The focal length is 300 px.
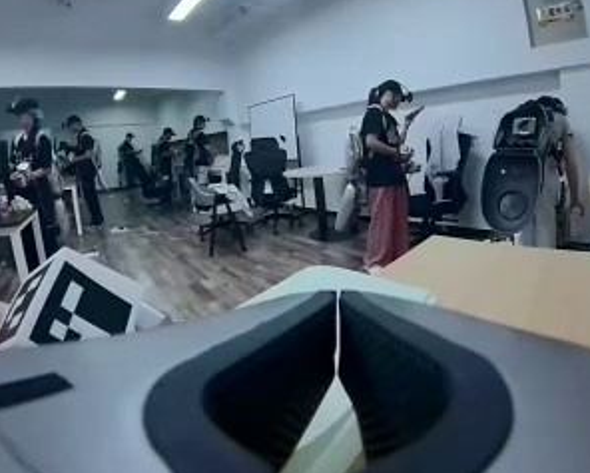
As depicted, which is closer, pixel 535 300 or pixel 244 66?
pixel 535 300

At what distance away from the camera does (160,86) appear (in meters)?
4.42

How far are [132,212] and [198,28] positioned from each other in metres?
3.50

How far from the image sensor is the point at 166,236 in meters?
4.04

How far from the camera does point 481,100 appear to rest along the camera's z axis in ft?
7.12

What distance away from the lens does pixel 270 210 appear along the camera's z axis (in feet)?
14.71

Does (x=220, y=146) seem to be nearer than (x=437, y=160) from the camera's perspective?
No

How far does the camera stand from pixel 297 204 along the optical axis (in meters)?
4.50

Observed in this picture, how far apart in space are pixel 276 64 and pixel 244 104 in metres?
1.19

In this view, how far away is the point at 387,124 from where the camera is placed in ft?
6.64

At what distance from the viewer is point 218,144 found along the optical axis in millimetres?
5308

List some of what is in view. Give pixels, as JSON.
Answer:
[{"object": "folder", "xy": [307, 282]}]

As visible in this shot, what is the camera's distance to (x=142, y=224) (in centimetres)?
460.6

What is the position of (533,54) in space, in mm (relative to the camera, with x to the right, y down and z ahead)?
(1927, -1335, 1650)

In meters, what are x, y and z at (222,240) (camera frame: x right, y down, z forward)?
(-0.890, 0.066, 3.787)

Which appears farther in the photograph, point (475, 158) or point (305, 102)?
point (305, 102)

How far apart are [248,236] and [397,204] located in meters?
2.14

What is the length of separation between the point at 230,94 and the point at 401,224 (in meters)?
4.24
